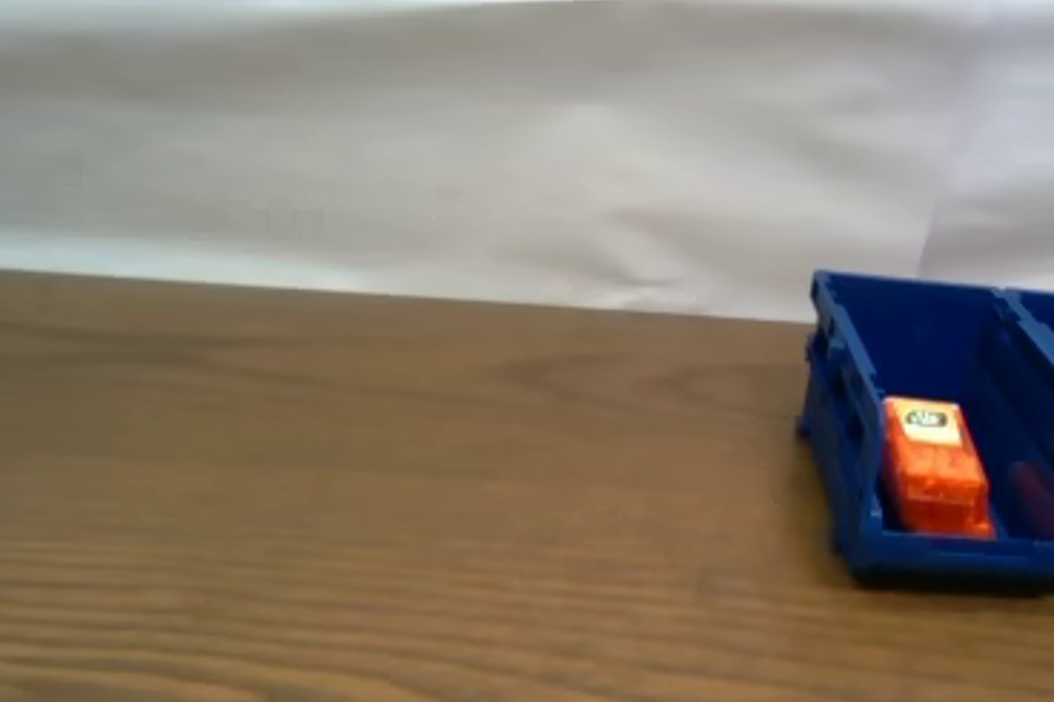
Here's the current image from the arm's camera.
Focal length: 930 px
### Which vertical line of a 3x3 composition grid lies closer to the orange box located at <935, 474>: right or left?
right

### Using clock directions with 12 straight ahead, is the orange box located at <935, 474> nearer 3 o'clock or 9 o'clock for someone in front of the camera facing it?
9 o'clock

